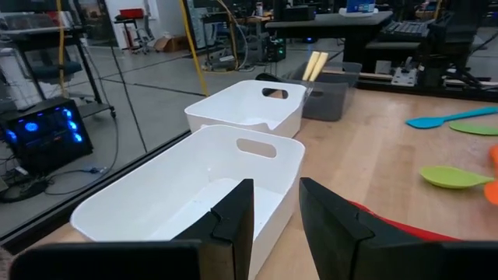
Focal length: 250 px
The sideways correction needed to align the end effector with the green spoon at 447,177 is 23.9 centimetres to the right.
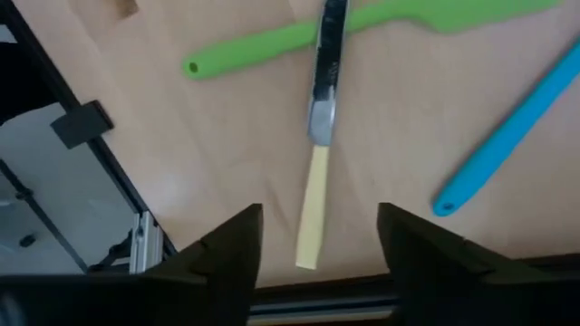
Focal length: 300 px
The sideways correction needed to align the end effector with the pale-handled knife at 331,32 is 1.1 centimetres to the right.
